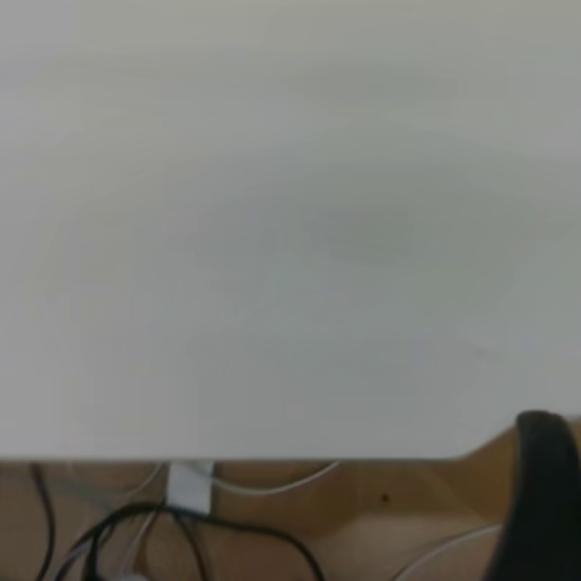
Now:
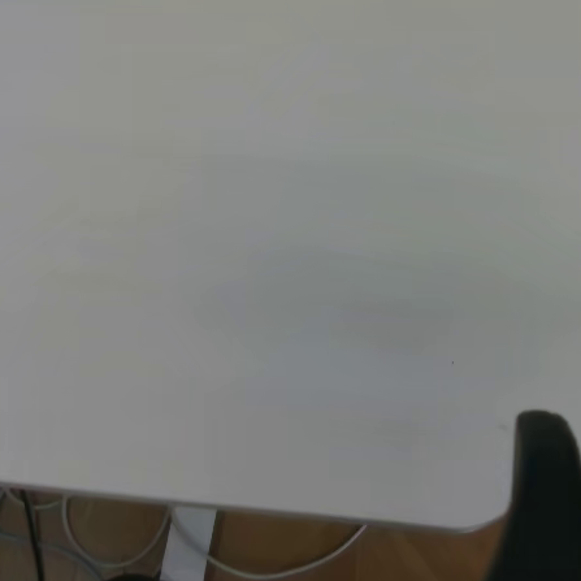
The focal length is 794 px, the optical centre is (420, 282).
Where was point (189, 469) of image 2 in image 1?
[160, 429]
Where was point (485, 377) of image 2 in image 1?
[454, 303]
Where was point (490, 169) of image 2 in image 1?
[441, 80]
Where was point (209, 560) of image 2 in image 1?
[214, 482]
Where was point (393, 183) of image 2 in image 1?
[338, 106]
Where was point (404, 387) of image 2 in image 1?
[372, 322]
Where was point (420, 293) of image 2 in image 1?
[379, 222]
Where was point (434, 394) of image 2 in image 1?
[404, 326]
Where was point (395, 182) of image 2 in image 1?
[341, 105]
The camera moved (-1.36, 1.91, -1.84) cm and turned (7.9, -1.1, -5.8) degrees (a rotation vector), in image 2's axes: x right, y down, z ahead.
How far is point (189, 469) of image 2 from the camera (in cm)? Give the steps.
In image 1: (160, 429)
Lens distortion: small
Corrected for the turn = (160, 429) rotated by (-7.9, 1.1, 5.8) degrees = (149, 517)
Disparity in y = 517 - 469 = 48 px
Pixels from centre = 517 - 282 = 235 px
Depth = (focal length × move down - pixels from centre × move ahead) / disparity = (794 × 1.91 - 235 × (-1.84)) / 48 = (1516.54 - (-432.4)) / 48 = 1948.94 / 48 = 40.6 cm
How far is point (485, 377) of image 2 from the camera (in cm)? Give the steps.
In image 1: (454, 303)
Lens distortion: small
Corrected for the turn = (454, 303) rotated by (-7.9, 1.1, 5.8) degrees = (462, 418)
Disparity in y = 418 - 377 = 41 px
Pixels from centre = 418 - 282 = 136 px
Depth = (focal length × move down - pixels from centre × move ahead) / disparity = (794 × 1.91 - 136 × (-1.84)) / 41 = (1516.54 - (-250.24)) / 41 = 1766.78 / 41 = 43.1 cm
